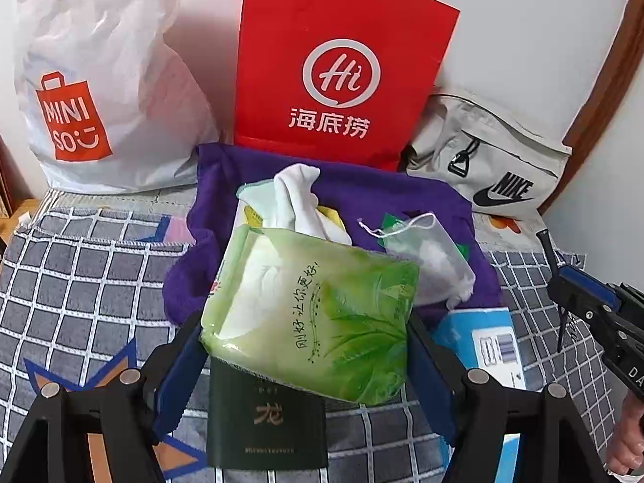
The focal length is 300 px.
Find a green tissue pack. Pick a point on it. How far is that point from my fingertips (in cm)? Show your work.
Where the fingertips would meet: at (302, 316), depth ≈ 13.1 cm
Green tissue pack: at (312, 313), depth ≈ 10.1 cm
Ahead = object depth - fingertip depth = 10.1 - 13.1 = -3.0 cm
Right of the fingertips ≈ 0.3 cm
Down from the fingertips ≈ -0.9 cm
Total distance = √(ahead² + right² + down²) = √((-3.0)² + 0.3² + (-0.9)²) = 3.1 cm
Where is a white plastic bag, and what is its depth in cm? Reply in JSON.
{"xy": [116, 113], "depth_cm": 21.4}
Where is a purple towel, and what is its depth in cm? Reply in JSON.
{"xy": [355, 190], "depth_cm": 39.4}
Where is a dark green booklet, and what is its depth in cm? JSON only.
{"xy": [263, 424], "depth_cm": 16.3}
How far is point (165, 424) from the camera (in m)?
0.066
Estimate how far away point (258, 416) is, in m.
0.166
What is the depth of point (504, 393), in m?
0.062
